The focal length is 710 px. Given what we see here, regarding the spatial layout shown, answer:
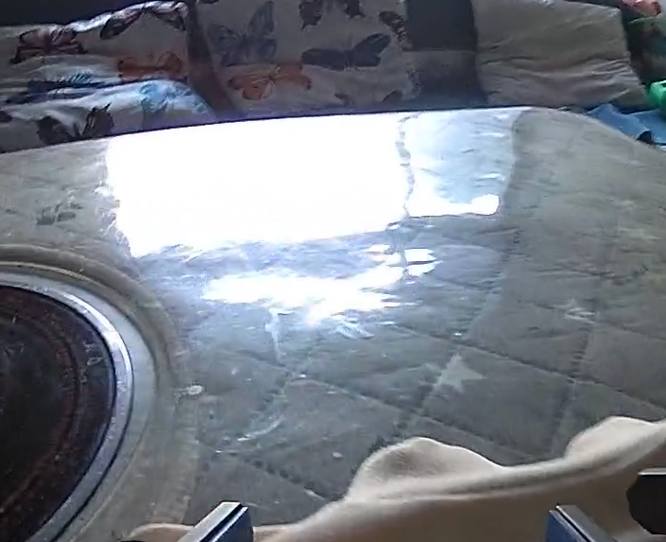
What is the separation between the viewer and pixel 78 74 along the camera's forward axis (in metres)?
1.69

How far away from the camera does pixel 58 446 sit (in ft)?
0.78

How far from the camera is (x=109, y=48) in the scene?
5.729 ft

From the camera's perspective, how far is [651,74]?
2278mm

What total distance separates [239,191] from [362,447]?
252mm

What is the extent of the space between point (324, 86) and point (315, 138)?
1433 mm

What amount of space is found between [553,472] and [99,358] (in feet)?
0.64

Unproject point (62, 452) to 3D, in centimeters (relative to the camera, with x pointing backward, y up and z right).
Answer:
(-23.6, -6.3, -10.0)

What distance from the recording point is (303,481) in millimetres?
221

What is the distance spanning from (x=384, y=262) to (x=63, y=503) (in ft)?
0.68

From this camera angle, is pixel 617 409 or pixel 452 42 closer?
pixel 617 409

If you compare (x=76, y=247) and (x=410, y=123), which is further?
(x=410, y=123)

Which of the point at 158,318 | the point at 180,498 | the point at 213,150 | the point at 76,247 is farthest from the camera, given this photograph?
the point at 213,150

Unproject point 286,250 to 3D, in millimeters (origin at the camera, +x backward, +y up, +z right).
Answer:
(-375, 11, -25)

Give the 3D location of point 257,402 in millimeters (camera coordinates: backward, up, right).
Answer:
(-257, -48, -29)

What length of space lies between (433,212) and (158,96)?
1.42 meters

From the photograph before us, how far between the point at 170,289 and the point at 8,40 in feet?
5.52

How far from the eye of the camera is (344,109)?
1933mm

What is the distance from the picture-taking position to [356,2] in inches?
76.33

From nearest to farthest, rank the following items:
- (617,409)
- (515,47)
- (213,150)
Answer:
(617,409)
(213,150)
(515,47)

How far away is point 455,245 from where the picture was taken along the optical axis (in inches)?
15.30

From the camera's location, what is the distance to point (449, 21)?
7.032ft

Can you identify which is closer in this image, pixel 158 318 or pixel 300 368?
pixel 300 368
